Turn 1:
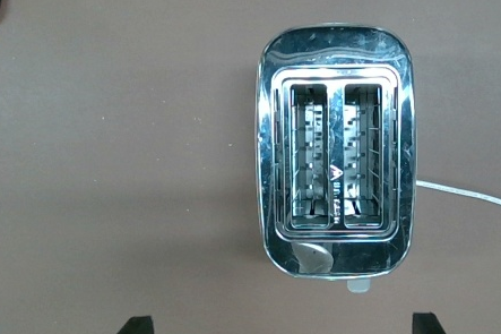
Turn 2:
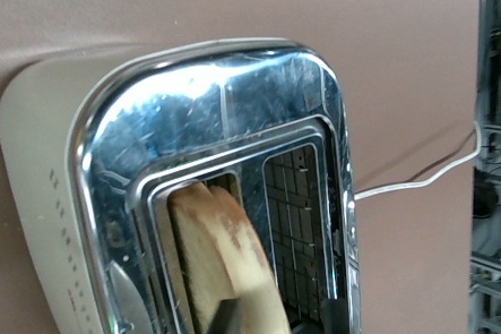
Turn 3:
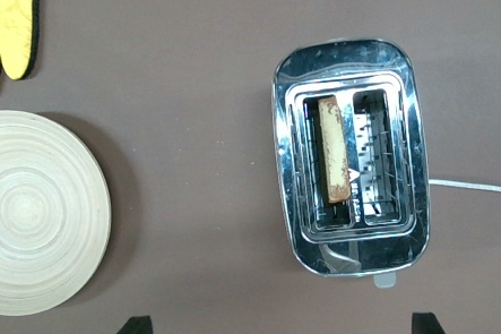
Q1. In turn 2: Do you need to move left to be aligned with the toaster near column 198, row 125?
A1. yes

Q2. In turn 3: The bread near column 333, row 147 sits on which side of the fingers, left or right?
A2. right

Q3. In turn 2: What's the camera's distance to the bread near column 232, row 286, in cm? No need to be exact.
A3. 19 centimetres

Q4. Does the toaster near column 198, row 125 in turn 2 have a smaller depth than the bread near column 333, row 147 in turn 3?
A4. yes

